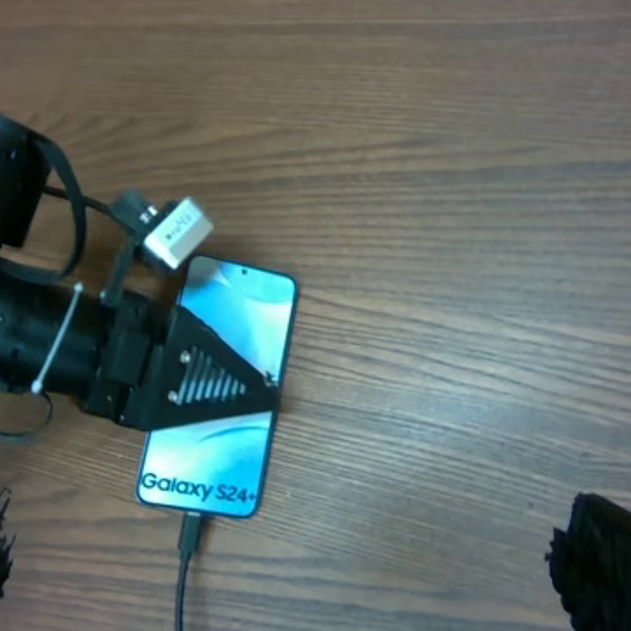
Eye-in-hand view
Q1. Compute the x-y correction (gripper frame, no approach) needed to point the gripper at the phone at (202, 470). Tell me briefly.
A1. You'd move 5.8 cm left and 16.5 cm down.

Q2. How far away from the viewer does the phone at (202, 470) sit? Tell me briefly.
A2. The depth of the phone at (202, 470) is 35.3 cm.

